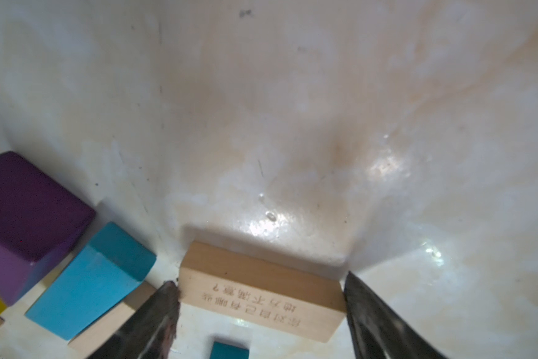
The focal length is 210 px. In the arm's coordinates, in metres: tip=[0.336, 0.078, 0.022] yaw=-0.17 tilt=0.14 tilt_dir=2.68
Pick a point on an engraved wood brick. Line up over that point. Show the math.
Engraved wood brick: pixel (260, 298)
Going straight down, the gripper lands at: (263, 291)
Gap right in the picture: about 0.000 m
Gap up in the picture: about 0.002 m
Picture right, in the arm's axes = (cos(yaw), sin(yaw)) = (cos(-0.17), sin(-0.17)) = (0.986, -0.169)
Picture up, in the arm's axes = (-sin(yaw), cos(yaw)) = (0.169, 0.986)
Move = gap right * picture right + gap up * picture up = 0.000 * (0.986, -0.169) + 0.002 * (0.169, 0.986) = (0.000, 0.002) m
Goal = tip + move = (0.336, 0.078) + (0.000, 0.002) = (0.336, 0.080) m
Length of the move = sqrt(0.000^2 + 0.002^2) = 0.002 m
Lined up before moving (within 0.02 m)? 0.002 < 0.02, so yes
